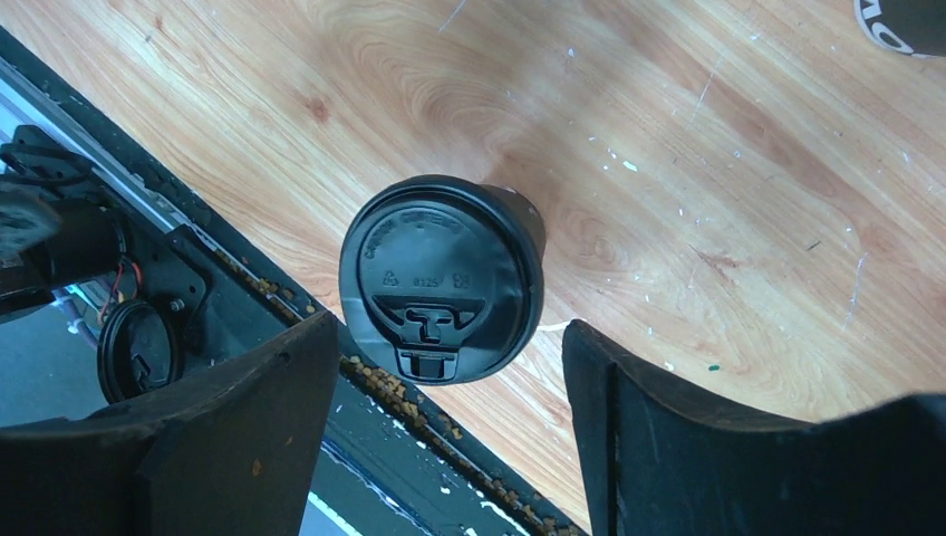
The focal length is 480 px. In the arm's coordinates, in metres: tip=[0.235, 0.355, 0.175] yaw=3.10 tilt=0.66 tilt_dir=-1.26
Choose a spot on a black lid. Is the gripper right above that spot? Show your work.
Black lid: at (442, 261)
Going straight down, the gripper lands at: (478, 287)
Offset right in the image ≈ -0.014 m
Offset up in the image ≈ 0.009 m
Image right, in the arm's axes = (cos(yaw), sin(yaw)) = (cos(3.10), sin(3.10)) = (-0.999, 0.042)
Image up, in the arm's axes = (-sin(yaw), cos(yaw)) = (-0.042, -0.999)
Move = offset right · image right + offset up · image up = -0.014 · (-0.999, 0.042) + 0.009 · (-0.042, -0.999) = (0.014, -0.010) m
New position = tip + move = (0.235, 0.355) + (0.014, -0.010) = (0.249, 0.345) m
Length of the move = √(0.014² + (-0.010)²) = 0.017 m
Lined up (within 0.02 m)? 0.017 < 0.02, so yes
